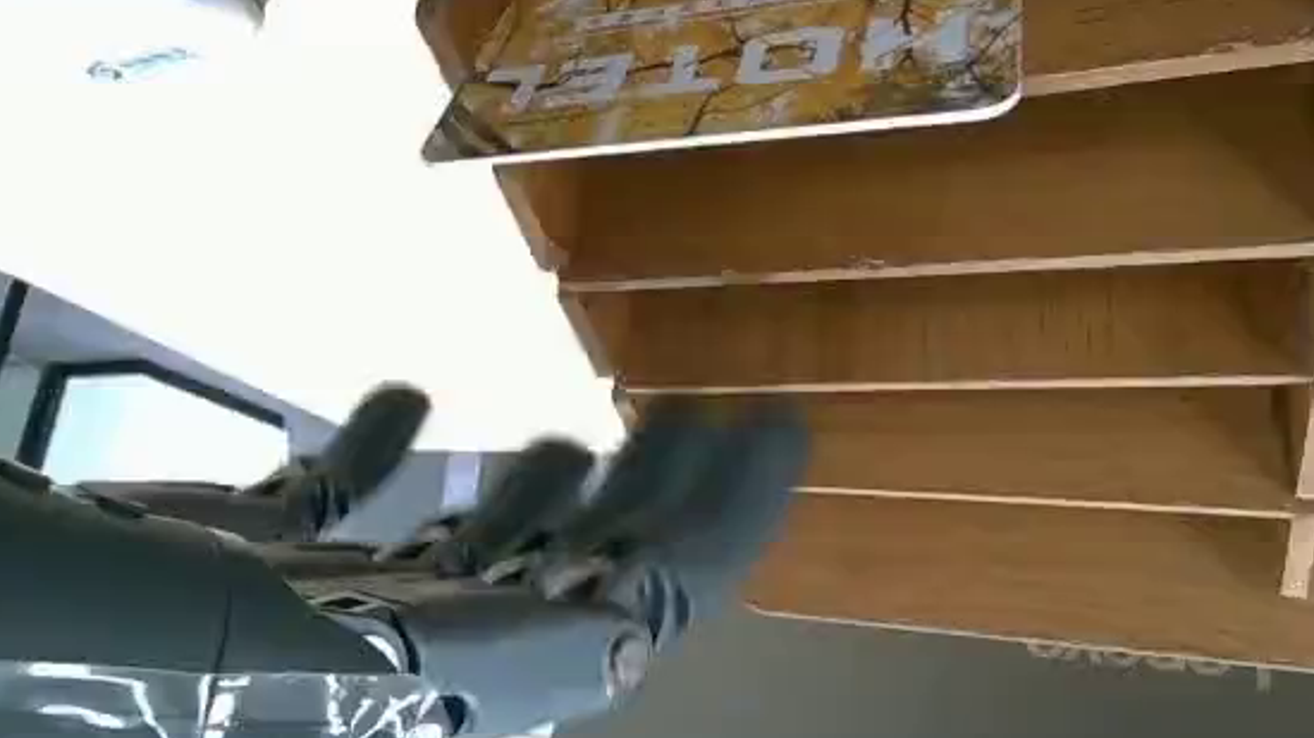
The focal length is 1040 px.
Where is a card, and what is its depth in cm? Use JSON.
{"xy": [756, 20], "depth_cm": 9.9}
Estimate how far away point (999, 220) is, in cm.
13.8
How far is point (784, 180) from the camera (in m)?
0.155
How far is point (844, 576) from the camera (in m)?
0.201
